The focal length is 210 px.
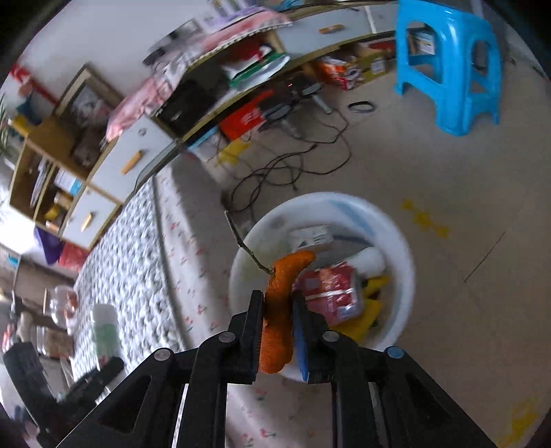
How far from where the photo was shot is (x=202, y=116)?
67.3 centimetres

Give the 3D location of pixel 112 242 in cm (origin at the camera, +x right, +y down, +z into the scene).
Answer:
(-39.7, -0.1, 39.9)

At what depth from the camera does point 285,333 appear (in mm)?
102

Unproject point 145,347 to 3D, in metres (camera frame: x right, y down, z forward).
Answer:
(-0.191, 0.153, 0.237)

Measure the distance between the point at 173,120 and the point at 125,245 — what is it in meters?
0.54

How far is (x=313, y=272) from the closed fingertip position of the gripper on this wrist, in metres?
0.10

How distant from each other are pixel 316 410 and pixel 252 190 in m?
0.64

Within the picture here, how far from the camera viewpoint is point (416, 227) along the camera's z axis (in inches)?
17.37

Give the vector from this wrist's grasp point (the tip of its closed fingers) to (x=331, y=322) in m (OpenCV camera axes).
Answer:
(0.056, 0.047, 0.077)

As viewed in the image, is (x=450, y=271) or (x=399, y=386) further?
(x=450, y=271)

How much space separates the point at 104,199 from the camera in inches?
26.91

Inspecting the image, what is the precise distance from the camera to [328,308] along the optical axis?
206 millimetres

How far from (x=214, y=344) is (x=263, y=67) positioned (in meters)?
0.84

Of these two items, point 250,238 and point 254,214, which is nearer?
point 250,238

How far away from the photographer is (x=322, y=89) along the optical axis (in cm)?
77.8

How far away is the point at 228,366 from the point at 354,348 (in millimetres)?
46

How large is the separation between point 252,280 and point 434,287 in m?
0.41

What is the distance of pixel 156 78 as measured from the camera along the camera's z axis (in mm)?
497

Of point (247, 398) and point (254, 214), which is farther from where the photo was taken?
point (254, 214)

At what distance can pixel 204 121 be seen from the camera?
683 millimetres

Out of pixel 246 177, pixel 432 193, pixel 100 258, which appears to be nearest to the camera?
pixel 100 258

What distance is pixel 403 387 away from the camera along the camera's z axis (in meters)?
0.05

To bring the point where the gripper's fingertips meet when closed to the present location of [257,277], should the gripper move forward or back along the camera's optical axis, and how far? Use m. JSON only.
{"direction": "forward", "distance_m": 0.120}

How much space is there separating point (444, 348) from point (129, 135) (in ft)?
3.69

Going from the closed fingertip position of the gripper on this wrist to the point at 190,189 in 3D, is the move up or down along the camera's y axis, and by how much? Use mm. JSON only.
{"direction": "up", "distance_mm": 140}

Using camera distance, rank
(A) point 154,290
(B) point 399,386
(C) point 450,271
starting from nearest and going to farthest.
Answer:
1. (B) point 399,386
2. (A) point 154,290
3. (C) point 450,271

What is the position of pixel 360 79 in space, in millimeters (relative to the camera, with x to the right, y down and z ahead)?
(364, -714, 672)
